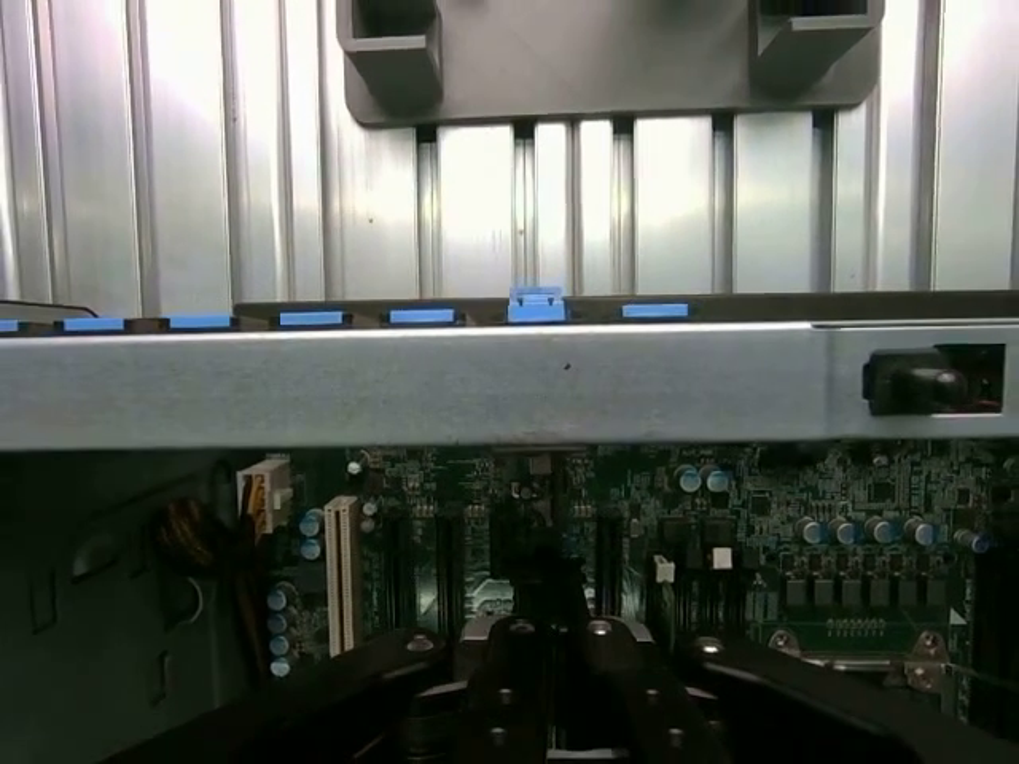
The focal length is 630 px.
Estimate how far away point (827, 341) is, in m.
0.087
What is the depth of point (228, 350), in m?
0.090
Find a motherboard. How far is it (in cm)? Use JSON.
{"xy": [825, 553], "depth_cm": 23.8}
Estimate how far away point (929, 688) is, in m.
0.237
